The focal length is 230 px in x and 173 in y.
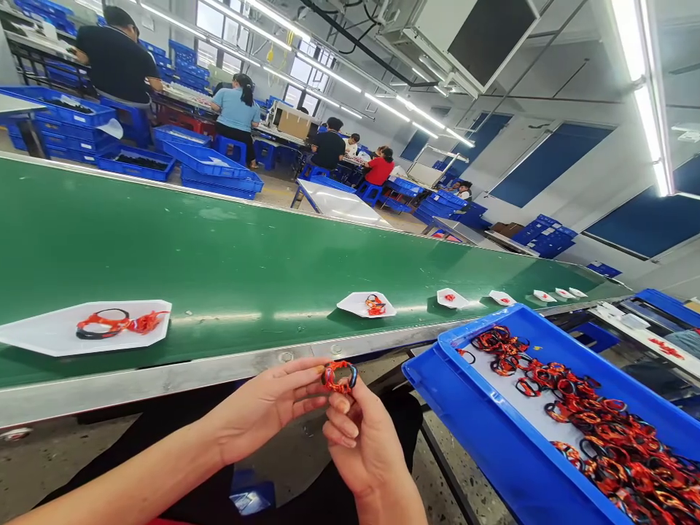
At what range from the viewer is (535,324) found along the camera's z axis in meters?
0.547

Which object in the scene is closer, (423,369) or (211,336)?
(211,336)

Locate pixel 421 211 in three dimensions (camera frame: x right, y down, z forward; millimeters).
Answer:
(1512, -1429, 4767)

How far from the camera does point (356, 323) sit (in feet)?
1.487

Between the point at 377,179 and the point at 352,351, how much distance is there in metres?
4.015

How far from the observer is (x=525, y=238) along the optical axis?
259.09 inches

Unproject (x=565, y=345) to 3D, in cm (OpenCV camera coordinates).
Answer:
(50.0, 25.5, 50.7)

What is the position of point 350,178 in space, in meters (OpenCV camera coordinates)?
(0.031, -2.332, 4.834)

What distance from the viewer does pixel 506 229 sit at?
6832 mm

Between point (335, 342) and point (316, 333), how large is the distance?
38 mm

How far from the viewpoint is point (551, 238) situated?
6369 mm

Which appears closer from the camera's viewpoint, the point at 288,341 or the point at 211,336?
the point at 211,336

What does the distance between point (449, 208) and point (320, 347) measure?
193.13 inches

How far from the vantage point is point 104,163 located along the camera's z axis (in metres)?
2.020

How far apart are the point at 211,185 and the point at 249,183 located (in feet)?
1.155

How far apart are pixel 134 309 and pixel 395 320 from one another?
0.435m

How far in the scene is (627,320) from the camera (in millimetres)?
1270

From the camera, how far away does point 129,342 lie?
0.902 ft

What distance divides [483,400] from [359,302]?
0.275 metres

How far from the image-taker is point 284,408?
0.253 m
